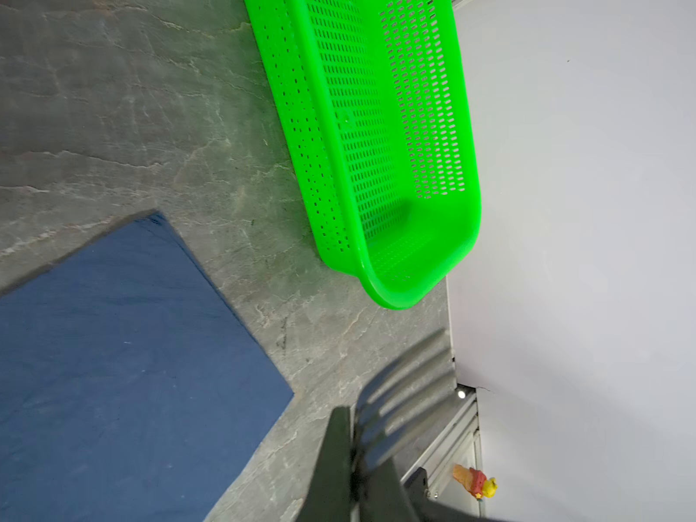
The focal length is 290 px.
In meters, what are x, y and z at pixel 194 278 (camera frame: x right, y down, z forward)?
(-0.122, 0.012, 0.232)

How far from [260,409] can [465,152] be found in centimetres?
36.8

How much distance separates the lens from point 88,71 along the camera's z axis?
19.0cm

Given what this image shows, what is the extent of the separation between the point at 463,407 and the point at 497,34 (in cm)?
63.9

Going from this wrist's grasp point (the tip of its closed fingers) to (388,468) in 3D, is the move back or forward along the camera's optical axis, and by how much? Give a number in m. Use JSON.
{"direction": "back", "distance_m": 0.027}

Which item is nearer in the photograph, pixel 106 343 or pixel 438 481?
pixel 106 343

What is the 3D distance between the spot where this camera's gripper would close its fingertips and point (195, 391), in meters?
0.186

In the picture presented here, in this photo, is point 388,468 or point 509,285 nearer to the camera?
point 388,468

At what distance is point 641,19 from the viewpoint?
1.270 ft

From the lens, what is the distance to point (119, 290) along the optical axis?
19.8 cm

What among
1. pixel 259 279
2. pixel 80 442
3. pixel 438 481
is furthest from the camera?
pixel 438 481

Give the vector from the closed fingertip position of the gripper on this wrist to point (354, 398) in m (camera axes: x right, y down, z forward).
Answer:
(0.009, 0.108, 0.266)

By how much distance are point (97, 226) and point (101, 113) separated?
0.071m

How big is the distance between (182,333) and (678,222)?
1.994ft

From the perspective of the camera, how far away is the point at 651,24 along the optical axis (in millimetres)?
382

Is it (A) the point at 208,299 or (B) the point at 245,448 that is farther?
(B) the point at 245,448

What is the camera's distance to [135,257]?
0.671 ft

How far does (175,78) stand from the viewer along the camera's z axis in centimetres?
22.6

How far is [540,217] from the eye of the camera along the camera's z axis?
0.494m

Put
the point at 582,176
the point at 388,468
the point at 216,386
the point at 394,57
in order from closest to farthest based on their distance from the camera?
1. the point at 388,468
2. the point at 216,386
3. the point at 394,57
4. the point at 582,176

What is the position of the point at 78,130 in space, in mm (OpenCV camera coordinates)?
(-173, -79, 186)

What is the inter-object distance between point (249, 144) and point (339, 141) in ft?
0.343

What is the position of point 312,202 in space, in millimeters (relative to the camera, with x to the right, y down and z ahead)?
(-34, -54, 285)

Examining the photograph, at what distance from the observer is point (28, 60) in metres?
0.171

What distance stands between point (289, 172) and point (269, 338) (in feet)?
0.511

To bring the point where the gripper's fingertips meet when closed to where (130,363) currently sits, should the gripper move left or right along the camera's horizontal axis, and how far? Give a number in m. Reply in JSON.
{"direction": "left", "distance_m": 0.148}

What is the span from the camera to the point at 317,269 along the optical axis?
0.323 meters
